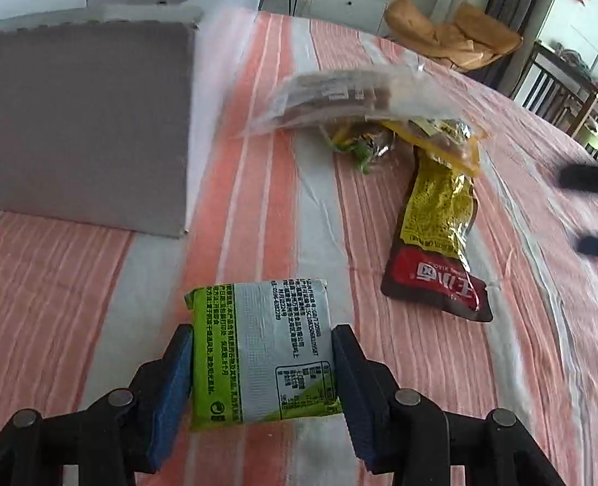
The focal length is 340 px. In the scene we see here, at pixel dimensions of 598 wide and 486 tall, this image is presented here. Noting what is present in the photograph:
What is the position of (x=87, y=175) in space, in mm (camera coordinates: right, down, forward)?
(-79, -26, 107)

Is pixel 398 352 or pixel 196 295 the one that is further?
pixel 398 352

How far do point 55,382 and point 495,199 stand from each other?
0.989 ft

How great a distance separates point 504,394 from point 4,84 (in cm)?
24.1

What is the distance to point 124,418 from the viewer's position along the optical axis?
0.061 metres

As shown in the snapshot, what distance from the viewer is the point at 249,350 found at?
3.94 inches

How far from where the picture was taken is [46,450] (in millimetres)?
47

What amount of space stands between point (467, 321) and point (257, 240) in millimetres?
112

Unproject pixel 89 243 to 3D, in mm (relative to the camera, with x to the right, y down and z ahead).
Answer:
(-88, 0, 124)

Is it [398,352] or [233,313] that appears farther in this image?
[398,352]

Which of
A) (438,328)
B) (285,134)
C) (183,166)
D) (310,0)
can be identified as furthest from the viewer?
(310,0)

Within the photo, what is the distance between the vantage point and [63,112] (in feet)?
0.280

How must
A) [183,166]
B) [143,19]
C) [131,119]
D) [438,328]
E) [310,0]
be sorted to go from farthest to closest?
1. [310,0]
2. [438,328]
3. [183,166]
4. [131,119]
5. [143,19]

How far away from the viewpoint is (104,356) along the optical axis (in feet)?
0.320

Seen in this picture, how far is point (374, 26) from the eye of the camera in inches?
90.81

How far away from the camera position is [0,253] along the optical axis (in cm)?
10.4

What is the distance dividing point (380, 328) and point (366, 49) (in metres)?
0.424

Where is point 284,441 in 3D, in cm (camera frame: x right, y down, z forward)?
(-0.3, 6.4, 9.6)

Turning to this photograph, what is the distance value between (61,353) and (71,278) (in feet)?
0.107

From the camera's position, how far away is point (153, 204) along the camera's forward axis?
124 mm

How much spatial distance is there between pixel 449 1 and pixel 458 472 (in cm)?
308.7

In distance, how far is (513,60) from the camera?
76.43 inches

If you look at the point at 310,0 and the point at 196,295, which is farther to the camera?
the point at 310,0
